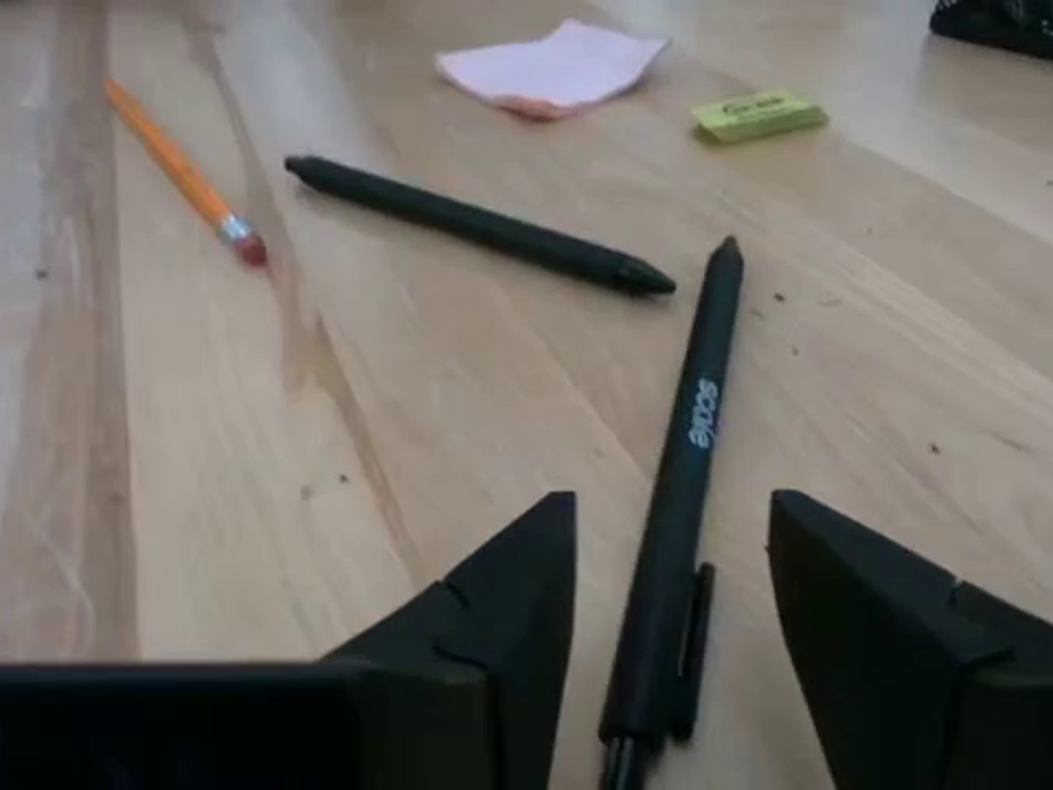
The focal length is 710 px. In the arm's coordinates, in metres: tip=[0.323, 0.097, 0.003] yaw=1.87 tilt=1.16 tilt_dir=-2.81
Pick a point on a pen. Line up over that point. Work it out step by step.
Pen: at (670, 551)
Spot straight below the gripper: (670, 572)
Error right in the picture ~ 0.000 m
Error up in the picture ~ 0.004 m
Picture right, in the arm's axes = (cos(yaw), sin(yaw)) = (cos(1.87), sin(1.87)) = (-0.295, 0.956)
Picture up, in the arm's axes = (-sin(yaw), cos(yaw)) = (-0.956, -0.295)
Move = error right * picture right + error up * picture up = 0.000 * (-0.295, 0.956) + 0.004 * (-0.956, -0.295) = (-0.004, -0.001) m
New position = tip + move = (0.323, 0.097) + (-0.004, -0.001) = (0.319, 0.096) m
Distance to move = sqrt((-0.004)**2 + (-0.001)**2) = 0.004 m
Already lined up (within 0.02 m)? 0.004 < 0.02, so yes
